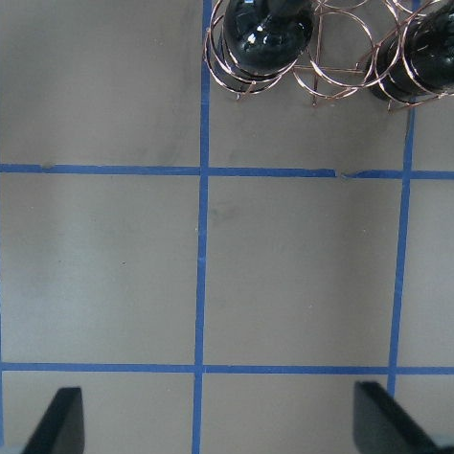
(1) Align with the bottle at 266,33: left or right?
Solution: Right!
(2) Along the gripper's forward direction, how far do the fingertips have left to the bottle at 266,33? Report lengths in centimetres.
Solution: The bottle at 266,33 is 18.5 cm ahead.
